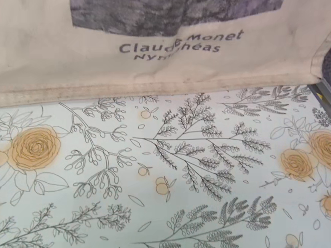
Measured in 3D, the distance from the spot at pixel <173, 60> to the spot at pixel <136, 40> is 4.4 cm.
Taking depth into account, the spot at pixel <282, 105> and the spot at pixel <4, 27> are 26.1 cm apart.
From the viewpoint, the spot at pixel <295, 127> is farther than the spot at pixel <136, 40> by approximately 5.9 cm.
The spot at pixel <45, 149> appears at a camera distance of 20.7 cm.
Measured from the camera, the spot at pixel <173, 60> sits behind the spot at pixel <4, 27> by 4.8 cm.
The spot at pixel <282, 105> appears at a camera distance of 27.3 cm.
